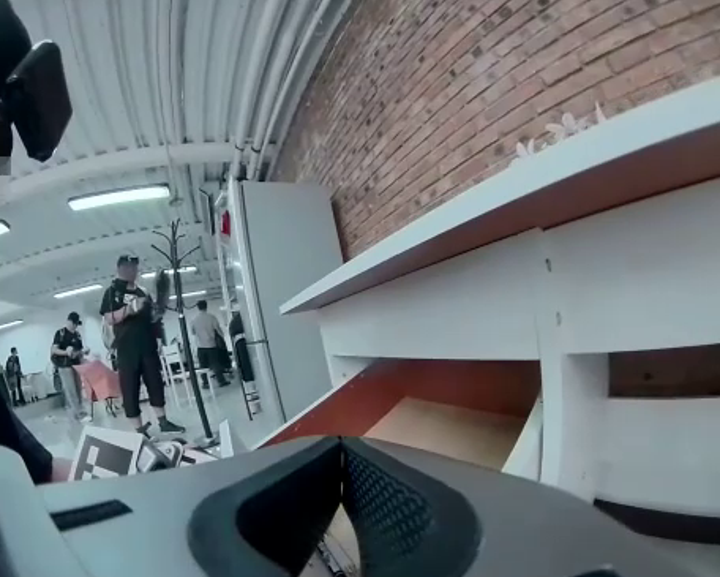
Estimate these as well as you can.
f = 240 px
> Give me the range from the camera to point (400, 105). Measure in millimetres. Leave out the unit.
953
> Give me the range from the camera to point (206, 220). Measure in millimetres. Leave out the unit.
3808
> Give me the range from the camera to point (379, 252). Measure in millimetres. Leave out the unit.
169
> Give me the range from the camera to point (395, 173). Measure in millimetres. Leave out the unit.
1053
> Give me the range from the camera to point (504, 143). Measure in millimetres. Leave out the unit.
635
> Give me the range from the camera to point (207, 150). Measure in millimetres. Leave out the unit.
2364
> For this image, determine the depth of point (367, 168). Measure in millimetres. Leave out the unit.
1217
